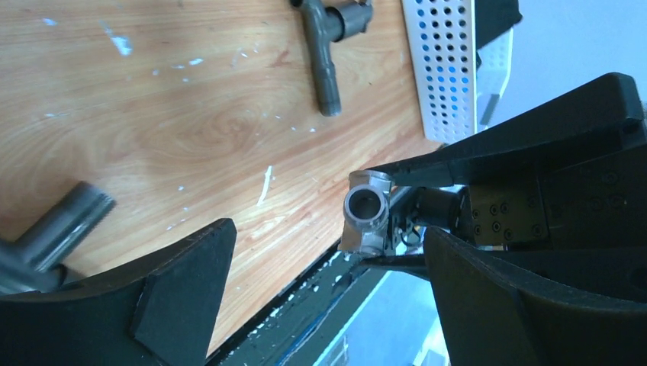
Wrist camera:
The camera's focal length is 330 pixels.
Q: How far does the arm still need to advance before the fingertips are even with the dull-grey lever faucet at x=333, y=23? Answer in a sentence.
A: Along the tool axis, the dull-grey lever faucet at x=333, y=23 sits beyond the tool tip by 185 mm.
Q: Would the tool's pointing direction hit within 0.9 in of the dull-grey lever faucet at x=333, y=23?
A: yes
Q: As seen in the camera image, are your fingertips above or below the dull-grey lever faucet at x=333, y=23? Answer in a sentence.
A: The fingertips appear below the dull-grey lever faucet at x=333, y=23 in the camera image.
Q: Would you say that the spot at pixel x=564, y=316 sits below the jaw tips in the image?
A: Yes.
